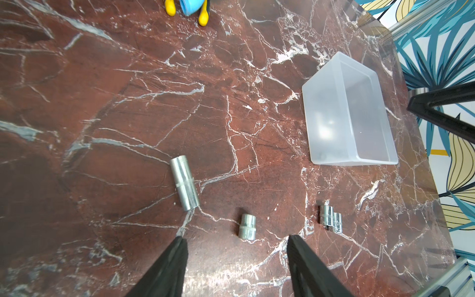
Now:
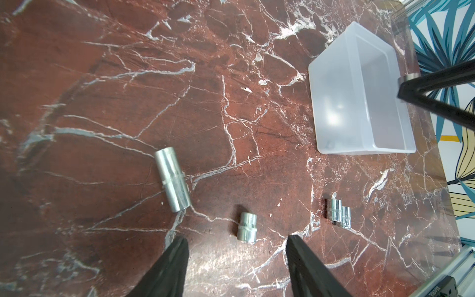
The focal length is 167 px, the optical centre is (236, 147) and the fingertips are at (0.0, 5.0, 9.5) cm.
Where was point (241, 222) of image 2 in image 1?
[242, 223]
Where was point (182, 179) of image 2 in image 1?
[192, 183]
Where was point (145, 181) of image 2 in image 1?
[161, 184]
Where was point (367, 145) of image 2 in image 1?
[352, 157]
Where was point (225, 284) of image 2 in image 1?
[227, 278]
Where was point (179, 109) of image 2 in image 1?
[190, 123]
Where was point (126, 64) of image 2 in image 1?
[148, 86]
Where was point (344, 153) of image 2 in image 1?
[336, 164]
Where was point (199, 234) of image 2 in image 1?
[205, 232]
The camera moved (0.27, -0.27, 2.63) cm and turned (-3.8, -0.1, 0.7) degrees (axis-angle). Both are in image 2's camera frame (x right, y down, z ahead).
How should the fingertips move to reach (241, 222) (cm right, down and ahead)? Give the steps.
In image 1: (242, 223)
Lens distortion: small, but non-square pixels can throw off triangulation
Depth by eye: about 15.8 cm
Right of the camera: about 0.5 cm
Down from the camera: about 6.7 cm
Offset = (right, down, depth) - fingertips = (0.5, 6.7, 15.8) - (0.0, 5.0, 9.5) = (0.5, 1.7, 6.3) cm
Is that point where the fingertips would close? no
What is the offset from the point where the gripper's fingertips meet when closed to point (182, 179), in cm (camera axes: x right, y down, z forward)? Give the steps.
In image 1: (192, 183)
Lens distortion: small
Without the rotation = (192, 183) rotated by (3.8, 0.1, -0.7) degrees = (193, 172)
Disparity in x = 193 - 182 = 11 px
Pixels from centre = 193 - 236 = -43 px
Depth = (focal length * move right - pixels from centre * move ahead) / disparity = (167 * 0.27 - (-43) * 2.63) / 11 = (45.09 - (-113.09)) / 11 = 158.18 / 11 = 14.4 cm
Right of the camera: about -4.7 cm
Down from the camera: about 2.5 cm
Offset = (right, down, depth) - fingertips = (-4.7, 2.5, 14.4) - (0.0, 5.0, 9.5) = (-4.7, -2.5, 4.9) cm
Is that point where the fingertips would close? no
